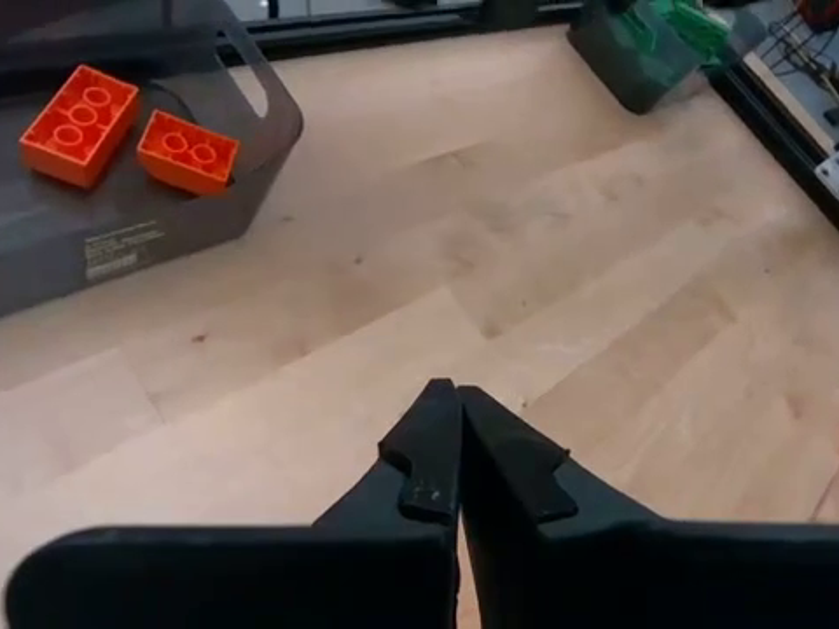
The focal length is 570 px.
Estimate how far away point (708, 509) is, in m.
0.385
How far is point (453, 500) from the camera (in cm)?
6.4
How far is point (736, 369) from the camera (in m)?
0.464
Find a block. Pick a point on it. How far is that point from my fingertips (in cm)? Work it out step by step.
Where the fingertips would meet: at (452, 419), depth ~ 11.0 cm
Block: at (77, 130), depth ~ 29.4 cm
Forward = object depth - fingertip depth = 29.4 - 11.0 = 18.4 cm
Right of the fingertips ~ -17.9 cm
Down from the fingertips ~ -11.9 cm
Total distance = sqrt(forward**2 + right**2 + down**2) = sqrt(18.4**2 + (-17.9)**2 + (-11.9)**2) = 28.3 cm
